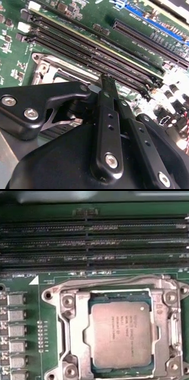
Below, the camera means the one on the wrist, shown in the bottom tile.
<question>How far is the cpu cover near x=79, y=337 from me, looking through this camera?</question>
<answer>0.175 m</answer>
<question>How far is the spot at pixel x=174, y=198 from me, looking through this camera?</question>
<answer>0.196 m</answer>
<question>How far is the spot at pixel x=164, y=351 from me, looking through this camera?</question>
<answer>0.181 m</answer>
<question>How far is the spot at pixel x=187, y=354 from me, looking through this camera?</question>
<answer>0.191 m</answer>
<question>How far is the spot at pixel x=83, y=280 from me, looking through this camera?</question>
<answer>0.183 m</answer>
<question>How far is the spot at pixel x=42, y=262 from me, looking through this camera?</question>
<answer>0.181 m</answer>
